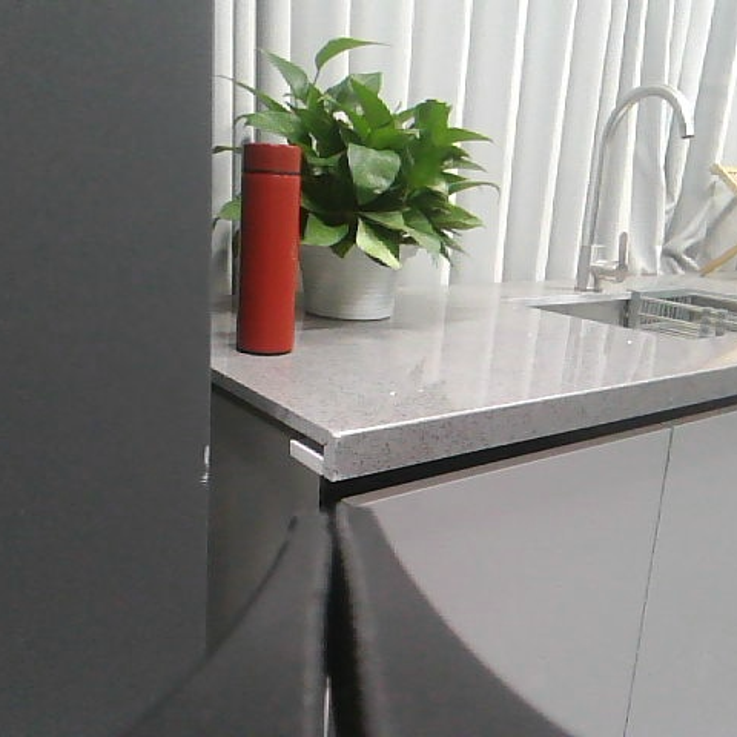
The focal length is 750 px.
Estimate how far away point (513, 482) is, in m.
0.80
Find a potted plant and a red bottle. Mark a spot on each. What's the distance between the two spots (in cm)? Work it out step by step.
Potted plant: pixel (381, 175), depth ≈ 110.8 cm
Red bottle: pixel (272, 165), depth ≈ 89.2 cm
Difference in the image plane ≈ 15.0 cm
Depth difference = 110.8 − 89.2 = 21.6 cm
Distance = √(difference in the image plane² + depth difference²) = √(15.0² + 21.6²) = 26.3 cm
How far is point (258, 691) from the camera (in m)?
0.07
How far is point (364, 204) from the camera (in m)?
1.14
